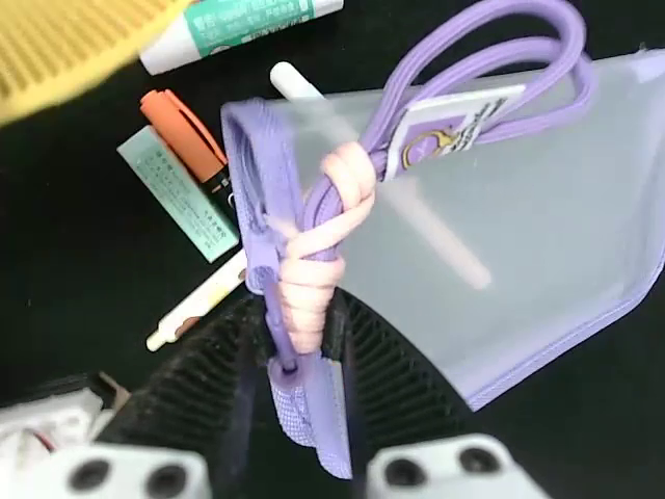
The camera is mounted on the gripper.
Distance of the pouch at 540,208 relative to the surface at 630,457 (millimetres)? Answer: 176 mm
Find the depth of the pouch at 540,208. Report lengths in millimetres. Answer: 236 mm
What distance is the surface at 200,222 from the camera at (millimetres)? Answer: 199 mm
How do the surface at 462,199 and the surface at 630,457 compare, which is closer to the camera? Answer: The surface at 462,199
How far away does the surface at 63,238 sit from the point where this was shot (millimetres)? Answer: 210 mm
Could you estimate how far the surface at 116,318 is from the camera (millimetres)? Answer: 222 mm
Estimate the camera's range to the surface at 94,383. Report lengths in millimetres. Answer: 227 mm
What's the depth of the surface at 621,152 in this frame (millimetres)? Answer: 239 mm
